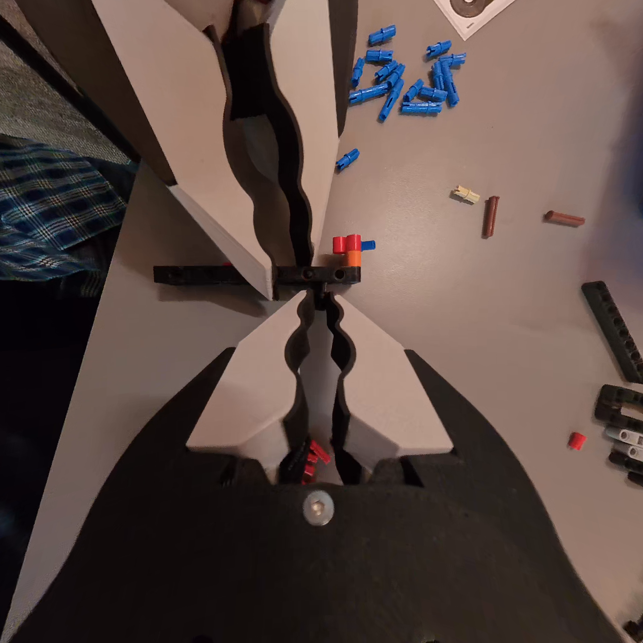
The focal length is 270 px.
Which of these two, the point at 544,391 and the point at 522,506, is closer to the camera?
the point at 522,506

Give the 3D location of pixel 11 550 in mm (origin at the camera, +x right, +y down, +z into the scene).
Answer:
(-172, 127, 150)

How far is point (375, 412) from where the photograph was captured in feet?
0.236

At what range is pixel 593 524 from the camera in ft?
0.564

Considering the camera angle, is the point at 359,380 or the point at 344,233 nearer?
the point at 359,380

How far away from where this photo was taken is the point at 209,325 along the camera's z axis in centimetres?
15.6

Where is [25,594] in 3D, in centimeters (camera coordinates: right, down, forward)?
(-16.1, 14.9, 14.7)

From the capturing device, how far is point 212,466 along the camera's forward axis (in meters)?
0.059

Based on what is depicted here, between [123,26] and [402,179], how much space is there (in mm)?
140

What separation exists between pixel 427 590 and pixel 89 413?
0.599ft

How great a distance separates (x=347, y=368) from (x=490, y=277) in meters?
0.133

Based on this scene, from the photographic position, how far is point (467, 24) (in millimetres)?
167

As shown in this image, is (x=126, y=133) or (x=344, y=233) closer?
(x=126, y=133)

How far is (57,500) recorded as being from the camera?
0.488 ft

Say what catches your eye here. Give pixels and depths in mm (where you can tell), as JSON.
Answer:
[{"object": "beam", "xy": [334, 275], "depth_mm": 139}, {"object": "short black pin", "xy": [322, 294]}]

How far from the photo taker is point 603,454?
173mm

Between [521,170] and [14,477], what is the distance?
0.345 meters

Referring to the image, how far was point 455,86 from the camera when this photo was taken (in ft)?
0.531
